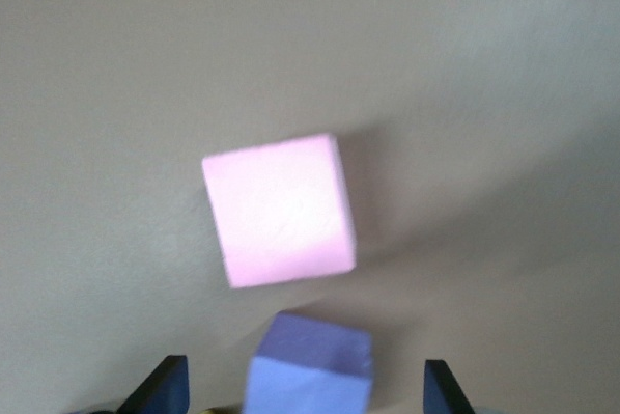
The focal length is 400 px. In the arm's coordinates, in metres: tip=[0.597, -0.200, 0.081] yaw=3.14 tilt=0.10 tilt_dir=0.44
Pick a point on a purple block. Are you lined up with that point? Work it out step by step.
Purple block: at (311, 366)
Spot straight below the gripper: (328, 309)
Gap right in the picture ≈ -0.003 m
Gap up in the picture ≈ -0.010 m
Picture right, in the arm's axes = (cos(yaw), sin(yaw)) = (cos(3.14), sin(3.14)) = (-1.000, 0.002)
Picture up, in the arm's axes = (-sin(yaw), cos(yaw)) = (-0.002, -1.000)
Move = gap right × picture right + gap up × picture up = -0.003 × (-1.000, 0.002) + (-0.010) × (-0.002, -1.000) = (0.003, 0.010) m
New position = tip + move = (0.597, -0.200) + (0.003, 0.010) = (0.600, -0.190) m
Distance to move = √(0.003² + 0.010²) = 0.010 m
Lined up (within 0.02 m)? 0.010 < 0.02, so yes
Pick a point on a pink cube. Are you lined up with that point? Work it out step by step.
Pink cube: at (277, 195)
Spot straight below the gripper: (328, 309)
Gap right in the picture ≈ -0.015 m
Gap up in the picture ≈ 0.075 m
Picture right, in the arm's axes = (cos(yaw), sin(yaw)) = (cos(3.14), sin(3.14)) = (-1.000, 0.002)
Picture up, in the arm's axes = (-sin(yaw), cos(yaw)) = (-0.002, -1.000)
Move = gap right × picture right + gap up × picture up = -0.015 × (-1.000, 0.002) + 0.075 × (-0.002, -1.000) = (0.015, -0.075) m
New position = tip + move = (0.597, -0.200) + (0.015, -0.075) = (0.612, -0.275) m
Distance to move = √(0.015² + (-0.075)²) = 0.076 m
Lined up (within 0.02 m)? 0.076 ≥ 0.02, so no
